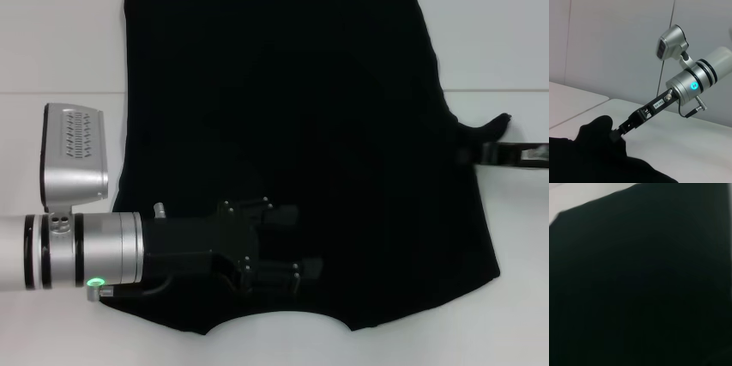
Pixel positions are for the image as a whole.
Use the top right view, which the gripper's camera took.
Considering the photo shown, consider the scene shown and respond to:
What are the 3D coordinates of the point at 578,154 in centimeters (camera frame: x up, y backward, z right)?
(-11.9, -44.1, -11.6)

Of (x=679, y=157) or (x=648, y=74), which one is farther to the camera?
(x=648, y=74)

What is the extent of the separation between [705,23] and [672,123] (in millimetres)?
347

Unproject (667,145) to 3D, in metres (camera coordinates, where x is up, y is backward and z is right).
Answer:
(-0.132, -0.565, 0.066)

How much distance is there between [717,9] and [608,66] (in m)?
0.426

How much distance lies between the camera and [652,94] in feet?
2.794

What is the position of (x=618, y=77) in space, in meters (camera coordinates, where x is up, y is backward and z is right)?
(0.052, -0.875, -0.082)

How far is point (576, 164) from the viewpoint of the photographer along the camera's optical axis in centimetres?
41.6

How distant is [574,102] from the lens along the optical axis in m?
0.746

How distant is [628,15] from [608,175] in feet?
1.943

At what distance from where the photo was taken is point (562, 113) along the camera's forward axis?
64.4 centimetres

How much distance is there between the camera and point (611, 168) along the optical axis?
16.32 inches

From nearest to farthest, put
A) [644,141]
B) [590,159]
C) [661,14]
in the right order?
1. [590,159]
2. [644,141]
3. [661,14]

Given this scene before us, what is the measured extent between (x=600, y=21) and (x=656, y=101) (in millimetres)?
517

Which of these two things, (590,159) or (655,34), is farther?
(655,34)

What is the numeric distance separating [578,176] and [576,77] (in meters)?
0.583

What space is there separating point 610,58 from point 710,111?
16.13 inches

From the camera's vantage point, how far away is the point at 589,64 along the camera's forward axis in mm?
895

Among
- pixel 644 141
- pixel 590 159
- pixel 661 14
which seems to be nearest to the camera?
pixel 590 159

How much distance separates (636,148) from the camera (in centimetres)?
52.9

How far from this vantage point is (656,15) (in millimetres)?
798

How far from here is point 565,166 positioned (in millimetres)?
407

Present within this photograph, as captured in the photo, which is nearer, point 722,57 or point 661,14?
point 722,57
